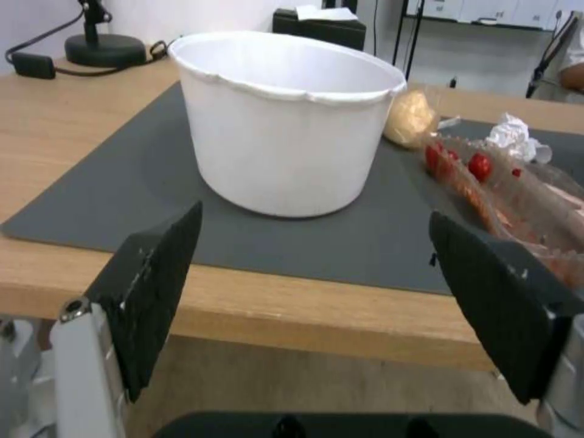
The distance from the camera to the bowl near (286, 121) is 22 cm.
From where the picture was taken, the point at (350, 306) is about 21 cm away.
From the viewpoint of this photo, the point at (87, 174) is 29 cm away.
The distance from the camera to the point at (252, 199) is 26 cm.
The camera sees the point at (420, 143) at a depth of 41 cm.
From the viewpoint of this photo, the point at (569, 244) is 27 cm away.
